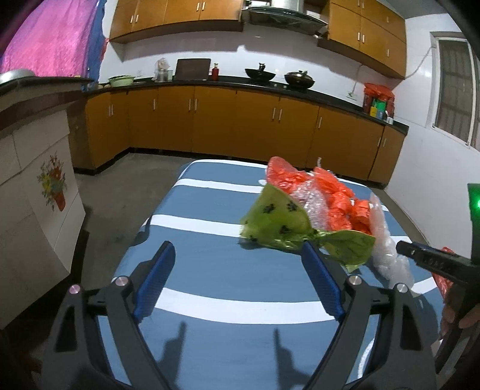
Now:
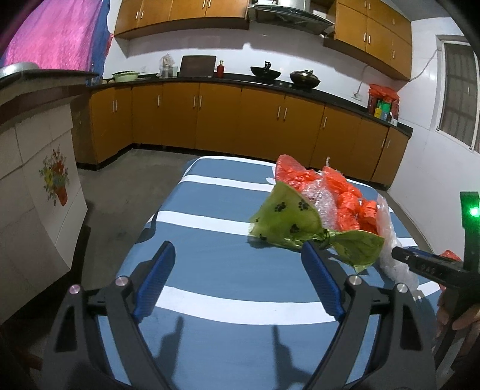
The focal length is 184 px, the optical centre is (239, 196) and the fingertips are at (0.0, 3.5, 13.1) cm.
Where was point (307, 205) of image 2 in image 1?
[296, 207]
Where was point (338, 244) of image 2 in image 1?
[329, 244]
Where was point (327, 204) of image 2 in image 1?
[318, 204]
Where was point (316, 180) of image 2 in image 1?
[306, 181]
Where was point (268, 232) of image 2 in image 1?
[258, 233]
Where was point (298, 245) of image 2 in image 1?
[288, 246]
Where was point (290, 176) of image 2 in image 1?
[281, 177]
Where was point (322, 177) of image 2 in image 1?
[313, 178]
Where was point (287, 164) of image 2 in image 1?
[278, 166]
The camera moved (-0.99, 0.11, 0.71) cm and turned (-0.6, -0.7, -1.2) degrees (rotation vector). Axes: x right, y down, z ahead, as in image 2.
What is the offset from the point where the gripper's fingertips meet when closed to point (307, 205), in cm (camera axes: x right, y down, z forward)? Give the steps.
In image 1: (296, 207)
Lens distortion: small
Corrected for the turn = (296, 207) rotated by (0.6, 0.7, 1.2) degrees = (298, 206)
Parallax in x = 298 - 307 = -9 px, too small to triangulate
Estimated depth ~ 22.3 cm
Right of the camera ~ 8.8 cm
Down from the camera ~ 1.2 cm
Offset = (right, down, depth) - fingertips = (8.8, 1.2, 22.3) - (0.0, 3.5, 13.1) = (8.8, -2.3, 9.2) cm
If I closed now, would that point be between the fingertips? no
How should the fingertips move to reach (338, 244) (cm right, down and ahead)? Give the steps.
In image 1: (329, 244)
Lens distortion: too large to triangulate
Estimated depth ~ 22.9 cm
Right of the camera ~ 14.2 cm
Down from the camera ~ 6.9 cm
Offset = (right, down, depth) - fingertips = (14.2, 6.9, 22.9) - (0.0, 3.5, 13.1) = (14.2, 3.4, 9.8) cm
If I closed now, would that point be between the fingertips? no
